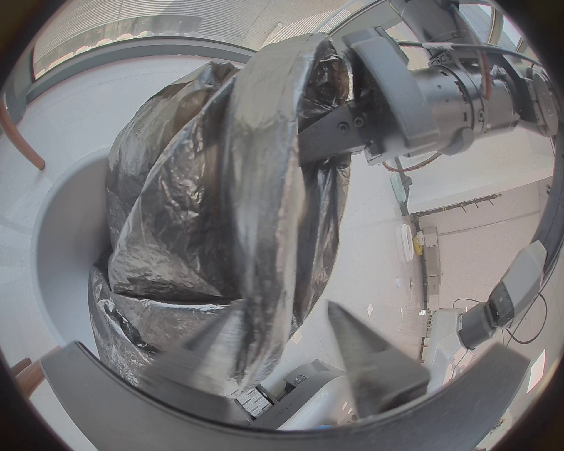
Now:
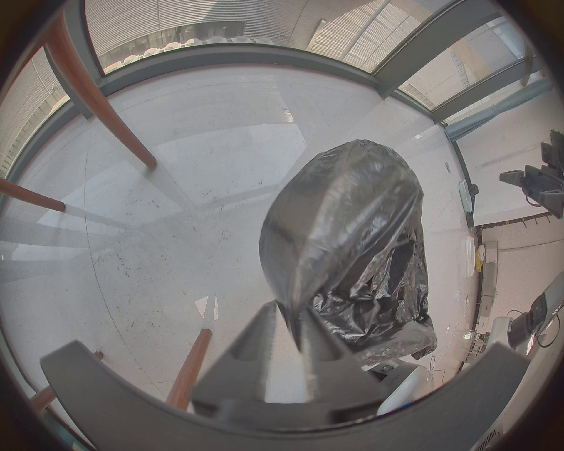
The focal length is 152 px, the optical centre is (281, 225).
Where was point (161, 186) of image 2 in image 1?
[48, 187]
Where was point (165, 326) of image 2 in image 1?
out of view
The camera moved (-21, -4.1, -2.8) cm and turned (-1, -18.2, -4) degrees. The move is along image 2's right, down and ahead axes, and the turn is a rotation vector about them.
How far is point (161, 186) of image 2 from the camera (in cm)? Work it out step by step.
Match in image 1: (48, 187)
Lens distortion: too large to triangulate
Depth by eye ≈ 28.6 cm
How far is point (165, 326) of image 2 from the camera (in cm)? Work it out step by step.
Match in image 1: out of view, so can't triangulate
Depth by eye ≈ 25.3 cm
